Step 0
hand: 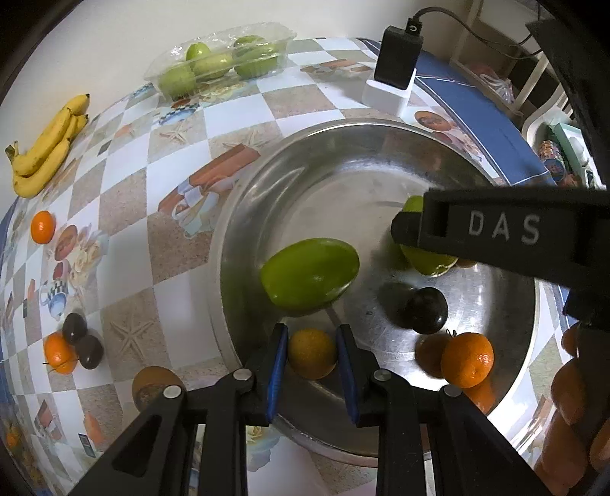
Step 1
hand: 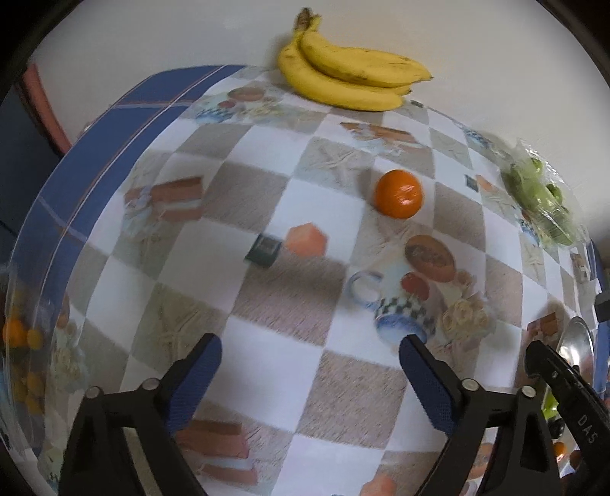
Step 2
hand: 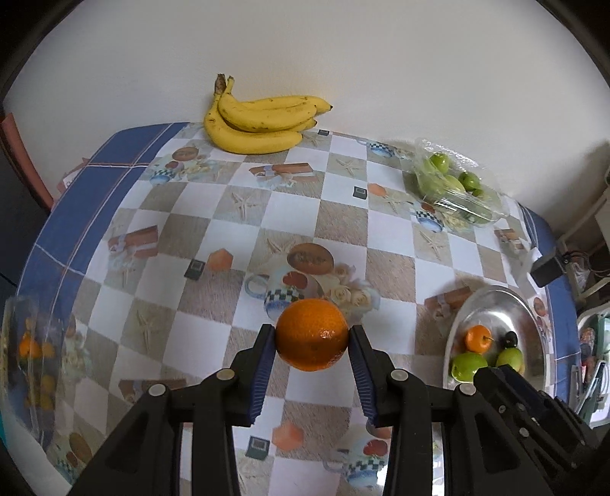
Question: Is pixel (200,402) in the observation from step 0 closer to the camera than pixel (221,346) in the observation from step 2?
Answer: yes

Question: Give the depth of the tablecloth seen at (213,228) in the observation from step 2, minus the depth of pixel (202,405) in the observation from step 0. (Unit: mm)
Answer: 211 mm

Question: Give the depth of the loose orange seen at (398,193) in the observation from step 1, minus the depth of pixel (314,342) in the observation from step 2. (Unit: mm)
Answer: 51 mm

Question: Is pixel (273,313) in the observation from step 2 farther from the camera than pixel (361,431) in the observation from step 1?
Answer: yes

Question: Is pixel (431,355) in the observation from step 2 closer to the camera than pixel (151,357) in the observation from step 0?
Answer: no

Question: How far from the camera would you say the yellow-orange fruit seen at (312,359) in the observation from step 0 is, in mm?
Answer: around 104 mm

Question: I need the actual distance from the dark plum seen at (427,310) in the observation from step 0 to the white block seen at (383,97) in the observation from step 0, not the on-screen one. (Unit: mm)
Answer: around 214 mm

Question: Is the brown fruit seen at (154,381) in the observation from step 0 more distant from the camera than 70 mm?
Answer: yes

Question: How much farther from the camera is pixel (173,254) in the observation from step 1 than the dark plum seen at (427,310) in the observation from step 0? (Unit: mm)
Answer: 37 mm

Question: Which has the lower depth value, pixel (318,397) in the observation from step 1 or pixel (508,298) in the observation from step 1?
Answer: pixel (318,397) in the observation from step 1

